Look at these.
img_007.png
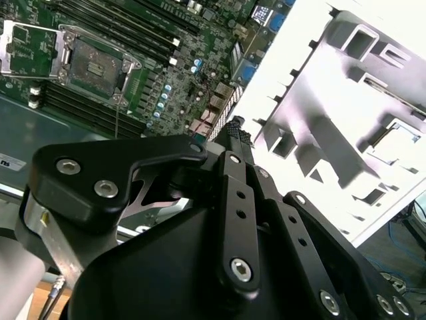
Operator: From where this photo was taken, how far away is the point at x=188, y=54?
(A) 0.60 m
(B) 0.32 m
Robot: B
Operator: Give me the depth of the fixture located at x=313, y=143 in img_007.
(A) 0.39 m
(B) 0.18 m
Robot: A
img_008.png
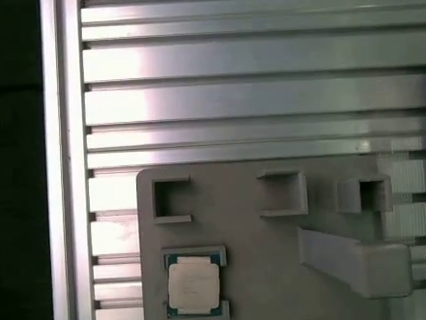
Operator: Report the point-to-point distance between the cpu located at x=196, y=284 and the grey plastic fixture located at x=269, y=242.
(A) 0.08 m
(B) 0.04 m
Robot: A
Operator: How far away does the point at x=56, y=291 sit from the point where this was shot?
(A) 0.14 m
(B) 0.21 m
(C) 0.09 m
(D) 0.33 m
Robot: D
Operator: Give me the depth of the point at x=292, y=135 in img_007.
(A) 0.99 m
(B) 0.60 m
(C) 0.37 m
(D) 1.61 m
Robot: C
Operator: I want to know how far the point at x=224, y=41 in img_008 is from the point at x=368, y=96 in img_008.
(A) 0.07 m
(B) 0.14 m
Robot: B
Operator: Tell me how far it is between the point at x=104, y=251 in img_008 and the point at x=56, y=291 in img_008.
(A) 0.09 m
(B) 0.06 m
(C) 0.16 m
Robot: B
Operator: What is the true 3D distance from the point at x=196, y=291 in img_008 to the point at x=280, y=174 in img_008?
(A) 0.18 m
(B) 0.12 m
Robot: B
